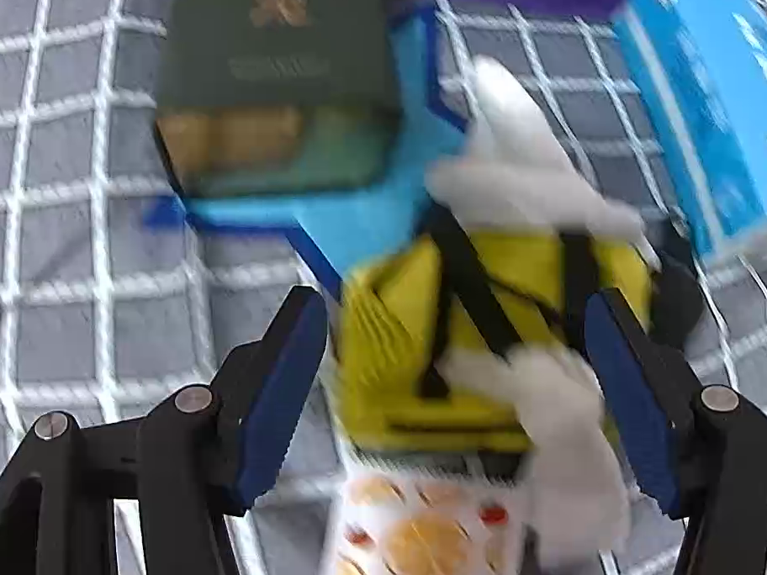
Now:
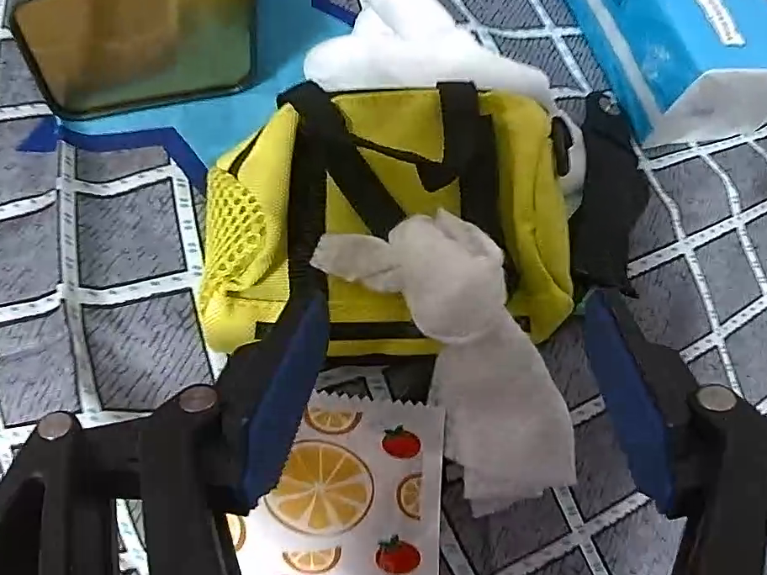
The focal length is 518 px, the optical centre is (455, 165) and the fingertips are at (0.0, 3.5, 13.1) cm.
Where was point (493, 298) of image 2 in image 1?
[590, 416]
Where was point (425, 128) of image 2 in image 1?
[548, 271]
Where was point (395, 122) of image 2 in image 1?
[521, 260]
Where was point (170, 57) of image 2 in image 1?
[296, 154]
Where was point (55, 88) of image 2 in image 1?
[180, 171]
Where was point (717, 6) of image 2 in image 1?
out of view
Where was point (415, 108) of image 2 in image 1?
[539, 250]
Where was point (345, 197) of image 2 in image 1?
[472, 320]
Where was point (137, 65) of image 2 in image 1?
[263, 157]
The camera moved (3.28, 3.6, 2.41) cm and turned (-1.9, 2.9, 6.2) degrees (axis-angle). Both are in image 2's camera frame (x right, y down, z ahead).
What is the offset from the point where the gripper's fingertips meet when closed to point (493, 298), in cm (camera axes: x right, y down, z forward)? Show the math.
Same point in image 1: (590, 416)
Lens distortion: too large to triangulate
Estimated depth ≈ 11.8 cm
Right of the camera = (x − centre x) × depth ÷ focal length = (493 − 455) × 11.8 ÷ 518 = 0.9 cm
Down from the camera = (y − centre y) × depth ÷ focal length = (298 − 165) × 11.8 ÷ 518 = 3.0 cm
From the fingertips = (right, down, depth) − fingertips = (0.9, 3.0, 11.8) − (0.0, 3.5, 13.1) = (0.9, -0.5, -1.3) cm
Between the fingers? yes
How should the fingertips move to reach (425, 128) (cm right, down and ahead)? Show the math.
Same point in image 1: (548, 271)
Lens distortion: small
With the camera's turn undone = (548, 271) rotated by (1.9, -2.9, -6.2) degrees = (531, 243)
Shift in y = 243 − 128 = 115 px
Pixels from centre = 243 − 165 = 78 px
Depth = (focal length × move down − pixels from centre × move ahead) ÷ shift = (518 × 3.6 − 78 × 2.41) ÷ 115 = (1864.8 − 187.98) ÷ 115 = 1676.82 ÷ 115 = 14.6 cm
Right of the camera = (x − centre x) × depth ÷ focal length = (425 − 455) × 14.6 ÷ 518 = -0.8 cm
Down from the camera = (y − centre y) × depth ÷ focal length = (128 − 165) × 14.6 ÷ 518 = -1.0 cm
From the fingertips = (right, down, depth) − fingertips = (-0.8, -1.0, 14.6) − (0.0, 3.5, 13.1) = (-0.8, -4.5, 1.5) cm
Between the fingers? no
